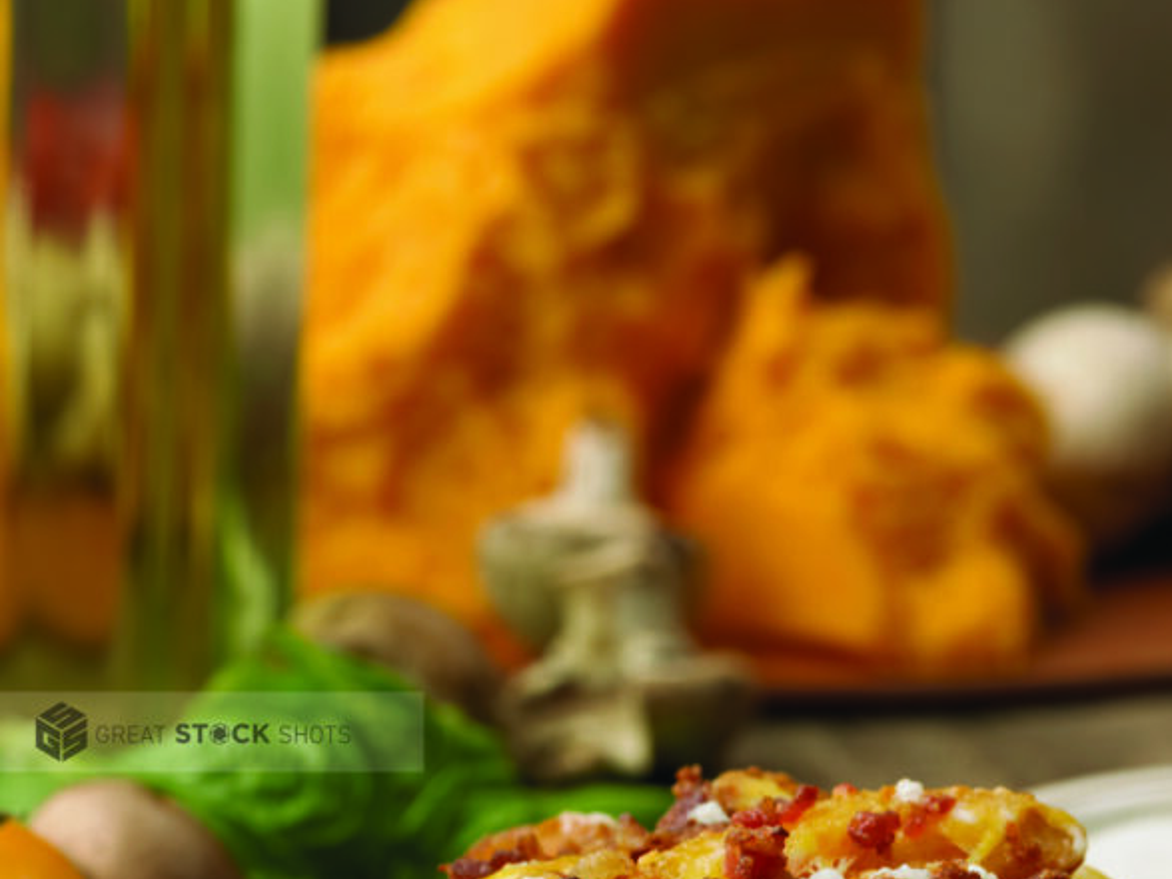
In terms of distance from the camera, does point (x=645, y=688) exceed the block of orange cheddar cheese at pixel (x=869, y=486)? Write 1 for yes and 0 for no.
0
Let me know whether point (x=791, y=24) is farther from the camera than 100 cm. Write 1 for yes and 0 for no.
0
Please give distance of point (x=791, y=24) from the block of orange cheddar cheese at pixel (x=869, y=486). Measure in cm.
10.8 cm
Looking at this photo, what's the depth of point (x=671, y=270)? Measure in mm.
829 mm
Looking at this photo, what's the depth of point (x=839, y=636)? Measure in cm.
81.3 cm
